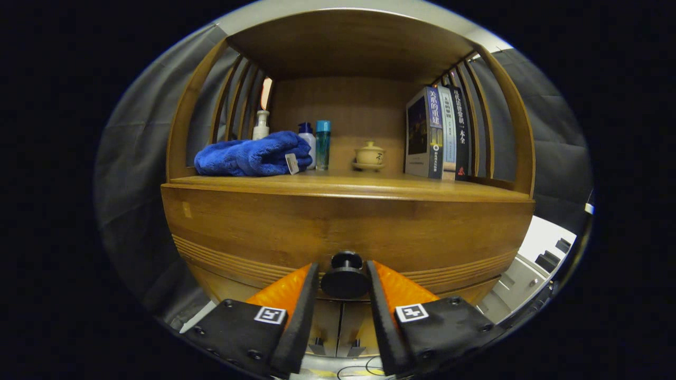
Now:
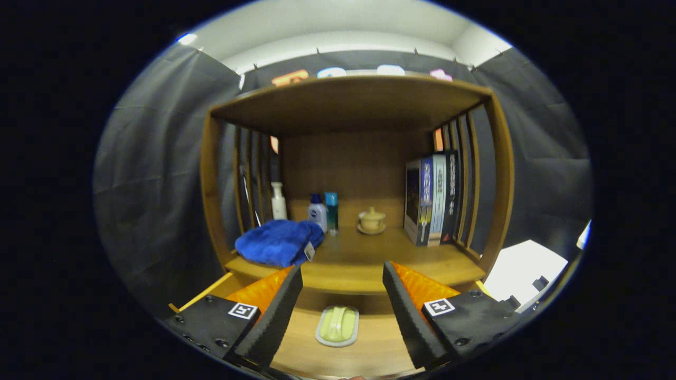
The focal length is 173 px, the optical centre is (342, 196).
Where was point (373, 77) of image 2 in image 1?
[375, 12]
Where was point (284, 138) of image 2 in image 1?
[279, 80]
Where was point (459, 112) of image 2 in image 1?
[457, 60]
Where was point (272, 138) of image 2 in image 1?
[267, 78]
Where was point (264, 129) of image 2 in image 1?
[263, 64]
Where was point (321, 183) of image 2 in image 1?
[311, 121]
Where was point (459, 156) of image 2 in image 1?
[463, 93]
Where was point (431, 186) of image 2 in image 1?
[439, 110]
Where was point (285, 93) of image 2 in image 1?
[301, 19]
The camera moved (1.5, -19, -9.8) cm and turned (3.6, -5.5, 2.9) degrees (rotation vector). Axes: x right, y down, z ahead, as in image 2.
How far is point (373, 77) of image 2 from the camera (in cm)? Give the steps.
Same point in image 1: (375, 12)
Lens distortion: too large to triangulate
Depth by eye ≈ 22.1 cm
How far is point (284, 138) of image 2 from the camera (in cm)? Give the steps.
Same point in image 1: (279, 80)
Lens distortion: too large to triangulate
Depth by eye ≈ 62.2 cm
